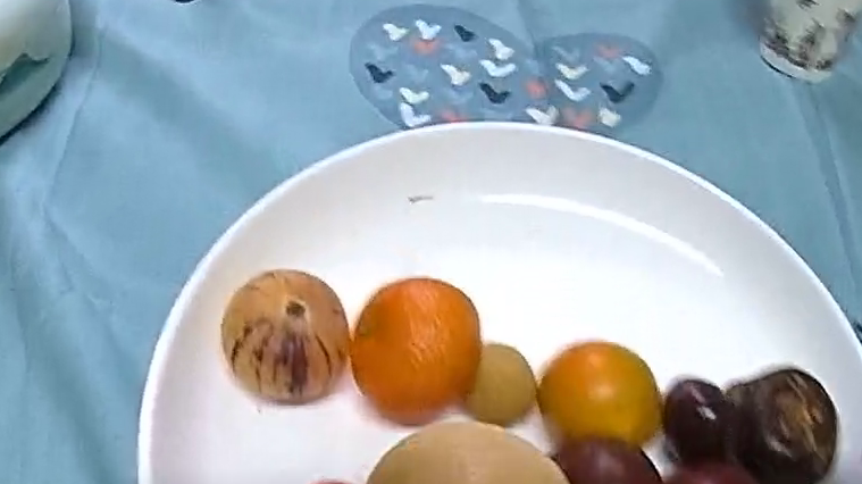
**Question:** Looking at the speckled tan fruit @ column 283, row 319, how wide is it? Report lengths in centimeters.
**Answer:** approximately 4 cm

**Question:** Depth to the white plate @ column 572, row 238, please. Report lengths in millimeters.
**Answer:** approximately 277 mm

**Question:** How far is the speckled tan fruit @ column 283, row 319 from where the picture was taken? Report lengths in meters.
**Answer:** approximately 0.21 m

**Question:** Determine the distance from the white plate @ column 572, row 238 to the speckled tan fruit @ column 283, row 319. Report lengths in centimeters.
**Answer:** approximately 13 cm

